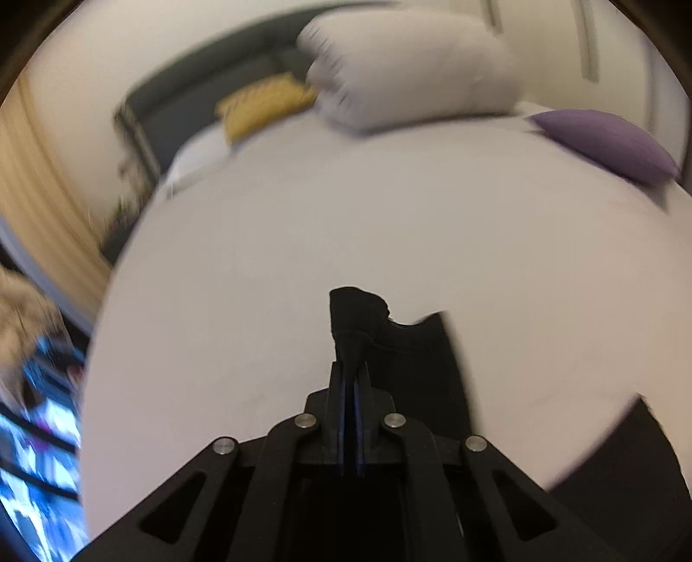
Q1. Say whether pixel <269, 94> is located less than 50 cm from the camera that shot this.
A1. No

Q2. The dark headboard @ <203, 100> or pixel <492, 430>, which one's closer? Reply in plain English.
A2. Comparing how far pixel <492, 430> and the dark headboard @ <203, 100> are from the camera, the nearer is pixel <492, 430>.

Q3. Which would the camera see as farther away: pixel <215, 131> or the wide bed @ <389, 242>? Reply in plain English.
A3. Checking pixel <215, 131> against the wide bed @ <389, 242>, the farther from the camera turns out to be pixel <215, 131>.

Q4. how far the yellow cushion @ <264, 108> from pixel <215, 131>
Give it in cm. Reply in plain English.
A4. The distance from the yellow cushion @ <264, 108> to pixel <215, 131> is 33.5 cm.

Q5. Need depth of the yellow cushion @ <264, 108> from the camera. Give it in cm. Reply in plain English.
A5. The camera sees the yellow cushion @ <264, 108> at a depth of 97.8 cm.

